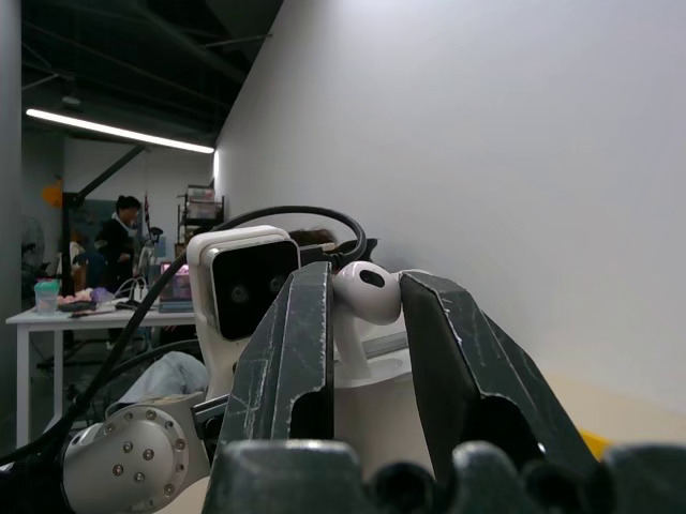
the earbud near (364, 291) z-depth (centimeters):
10
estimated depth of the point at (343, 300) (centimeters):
10
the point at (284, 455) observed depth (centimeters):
5
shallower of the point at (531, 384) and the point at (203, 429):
point at (531, 384)
